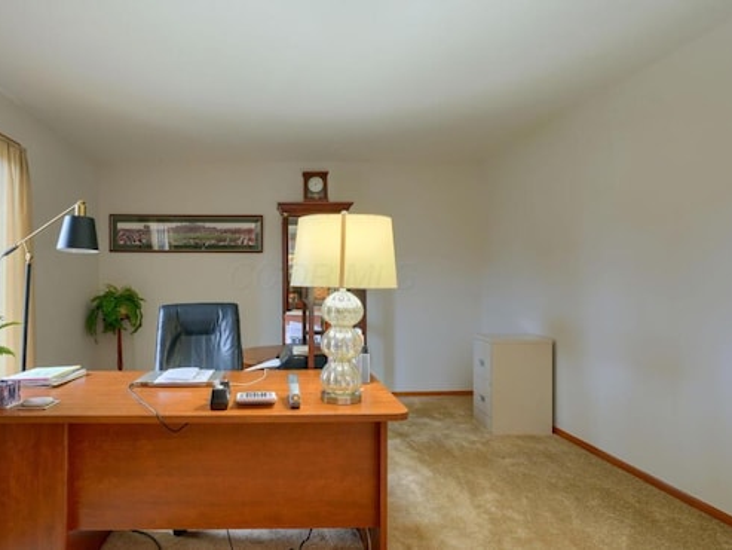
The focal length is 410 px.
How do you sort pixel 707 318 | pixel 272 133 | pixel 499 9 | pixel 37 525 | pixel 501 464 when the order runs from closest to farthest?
pixel 37 525
pixel 499 9
pixel 707 318
pixel 501 464
pixel 272 133

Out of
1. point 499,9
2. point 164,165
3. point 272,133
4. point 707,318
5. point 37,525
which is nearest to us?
point 37,525

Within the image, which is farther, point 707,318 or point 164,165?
point 164,165

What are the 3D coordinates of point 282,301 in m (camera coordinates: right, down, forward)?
(-0.80, 0.25, 3.83)

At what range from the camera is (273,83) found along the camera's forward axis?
95.1 inches

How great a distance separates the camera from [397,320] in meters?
4.22

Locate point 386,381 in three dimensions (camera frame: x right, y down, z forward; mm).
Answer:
(187, 1069, 4191)

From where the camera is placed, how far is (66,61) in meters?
2.03

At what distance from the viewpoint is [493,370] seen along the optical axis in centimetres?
322

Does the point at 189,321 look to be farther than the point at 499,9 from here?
Yes

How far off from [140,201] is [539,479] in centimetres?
398

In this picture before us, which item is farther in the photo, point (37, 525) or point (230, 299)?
point (230, 299)

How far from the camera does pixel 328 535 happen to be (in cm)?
190

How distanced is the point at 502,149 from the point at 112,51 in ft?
10.4

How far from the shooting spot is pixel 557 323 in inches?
129

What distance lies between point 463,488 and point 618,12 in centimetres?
244

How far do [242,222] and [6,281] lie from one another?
6.68 feet

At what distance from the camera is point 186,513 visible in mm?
1518

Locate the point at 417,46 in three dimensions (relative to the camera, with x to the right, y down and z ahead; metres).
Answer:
(0.25, -1.14, 2.11)

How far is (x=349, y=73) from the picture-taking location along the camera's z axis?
234 centimetres

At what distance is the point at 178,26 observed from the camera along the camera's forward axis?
181cm

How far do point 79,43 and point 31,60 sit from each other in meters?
0.37

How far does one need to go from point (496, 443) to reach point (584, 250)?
1.48 meters
